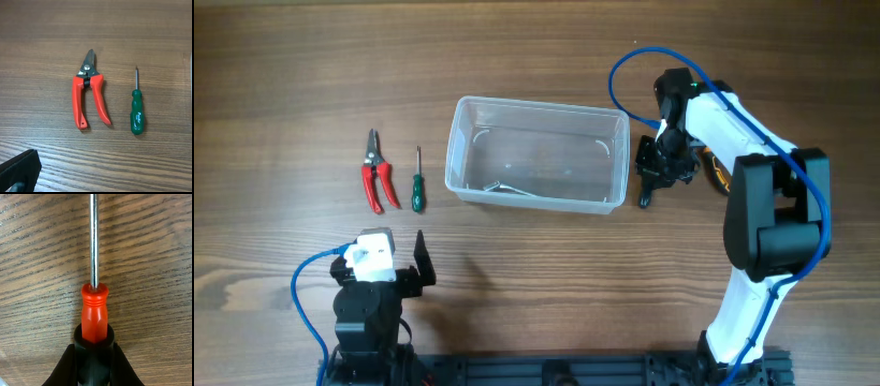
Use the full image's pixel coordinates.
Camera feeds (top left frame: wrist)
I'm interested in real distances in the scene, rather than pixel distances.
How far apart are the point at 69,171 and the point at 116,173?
0.055 meters

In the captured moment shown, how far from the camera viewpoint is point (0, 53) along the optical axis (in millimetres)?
388

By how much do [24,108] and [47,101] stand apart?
35 mm

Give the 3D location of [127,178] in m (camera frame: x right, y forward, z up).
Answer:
(0.037, 0.196, -0.096)

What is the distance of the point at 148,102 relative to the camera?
0.260 metres

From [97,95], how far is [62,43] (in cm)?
18.8

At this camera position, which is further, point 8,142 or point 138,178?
point 8,142

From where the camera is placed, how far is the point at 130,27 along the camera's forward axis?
0.408m

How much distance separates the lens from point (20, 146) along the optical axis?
243 mm

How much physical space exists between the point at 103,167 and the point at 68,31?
0.326 meters

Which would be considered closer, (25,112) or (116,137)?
(116,137)

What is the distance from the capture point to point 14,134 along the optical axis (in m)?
0.256

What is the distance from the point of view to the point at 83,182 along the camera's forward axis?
20.1 centimetres

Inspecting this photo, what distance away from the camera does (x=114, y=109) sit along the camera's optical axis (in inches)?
10.25

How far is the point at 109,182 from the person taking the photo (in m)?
0.197

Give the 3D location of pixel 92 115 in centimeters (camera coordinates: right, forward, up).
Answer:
(-0.3, 25.8, -2.9)

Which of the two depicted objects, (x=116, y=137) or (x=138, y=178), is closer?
(x=138, y=178)
